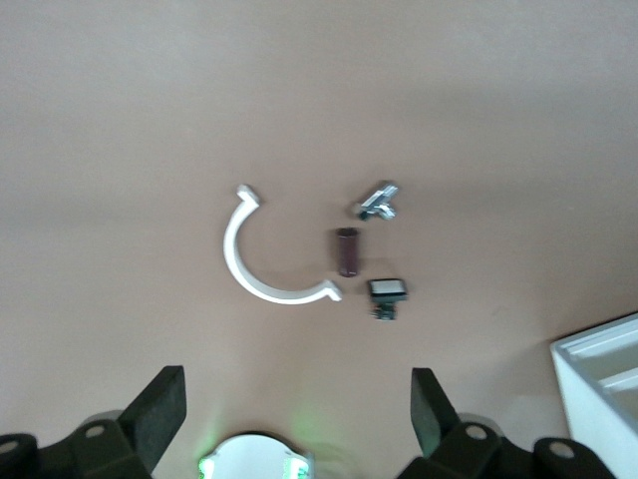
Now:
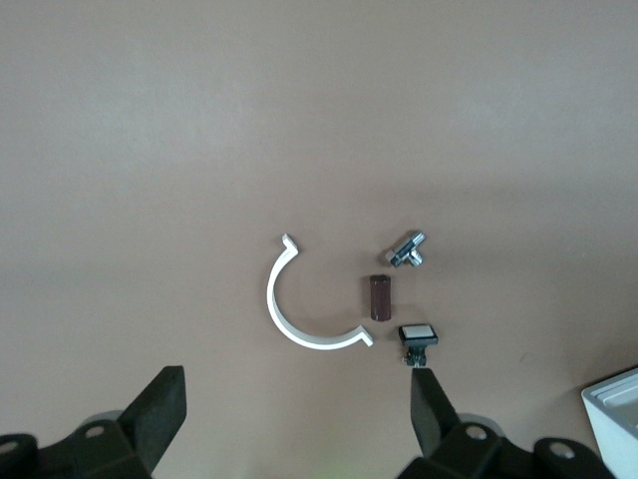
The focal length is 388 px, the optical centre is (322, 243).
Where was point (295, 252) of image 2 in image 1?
[256, 205]
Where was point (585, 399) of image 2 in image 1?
[554, 352]
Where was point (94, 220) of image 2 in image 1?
[29, 167]
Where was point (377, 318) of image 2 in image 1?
[345, 274]
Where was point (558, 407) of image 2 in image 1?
[527, 358]
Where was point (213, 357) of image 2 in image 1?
[176, 310]
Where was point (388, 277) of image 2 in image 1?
[356, 232]
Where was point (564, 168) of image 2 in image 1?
[561, 110]
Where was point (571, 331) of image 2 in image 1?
[549, 287]
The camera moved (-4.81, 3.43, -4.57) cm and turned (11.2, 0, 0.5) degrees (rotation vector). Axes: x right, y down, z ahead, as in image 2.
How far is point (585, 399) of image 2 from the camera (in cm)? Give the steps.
Match in image 1: (554, 352)
Lens distortion: small
Without the rotation = (554, 352) rotated by (-11.2, 0, -0.5) degrees = (574, 437)
Parallax in y = 437 - 399 = 38 px
Pixels from centre = 437 - 243 = 194 px
Depth = (focal length * move down - pixels from centre * move ahead) / parallax = (388 * 3.43 - 194 * (-4.57)) / 38 = (1330.84 - (-886.58)) / 38 = 2217.42 / 38 = 58.4 cm
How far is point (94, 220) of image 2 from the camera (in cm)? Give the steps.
Match in image 1: (29, 167)
Lens distortion: small
Without the rotation = (29, 167) rotated by (-11.2, 0, -0.5) degrees = (34, 246)
Parallax in x = 34 - 94 = -60 px
Pixels from centre = 34 - 322 = -288 px
Depth = (focal length * move right - pixels from centre * move ahead) / parallax = (388 * (-4.81) - (-288) * (-4.57)) / (-60) = (-1866.28 - 1316.16) / (-60) = -3182.44 / (-60) = 53.0 cm
